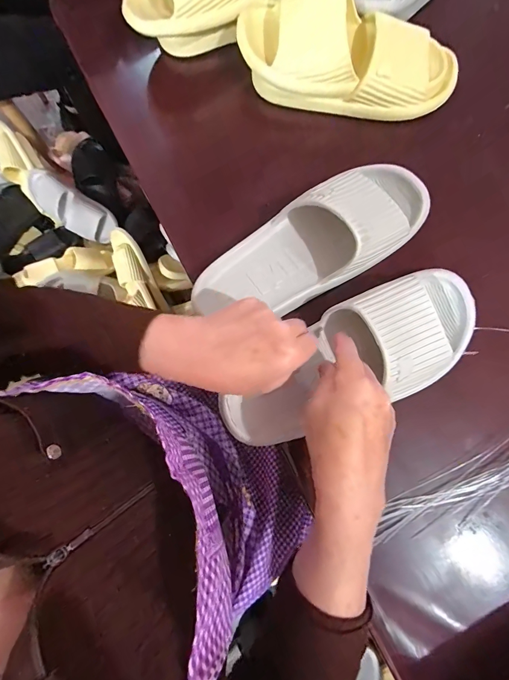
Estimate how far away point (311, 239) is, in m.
0.338
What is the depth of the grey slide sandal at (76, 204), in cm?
98.7
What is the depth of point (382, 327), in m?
0.319
